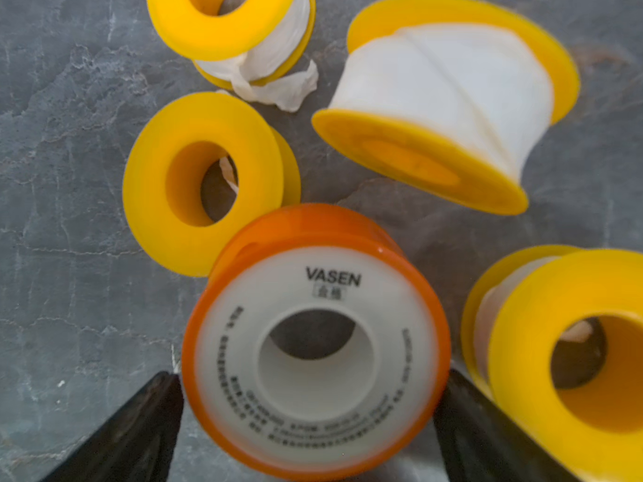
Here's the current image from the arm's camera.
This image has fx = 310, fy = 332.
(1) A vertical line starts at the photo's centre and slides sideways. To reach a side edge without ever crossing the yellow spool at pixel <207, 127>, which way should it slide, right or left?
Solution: Right.
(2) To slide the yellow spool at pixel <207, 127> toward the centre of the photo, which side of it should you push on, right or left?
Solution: Left.
